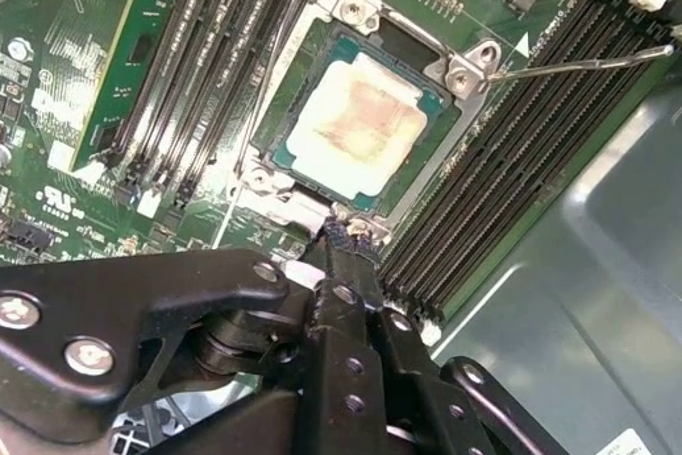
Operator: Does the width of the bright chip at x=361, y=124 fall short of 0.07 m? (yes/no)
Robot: Yes
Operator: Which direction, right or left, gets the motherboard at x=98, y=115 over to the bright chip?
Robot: right
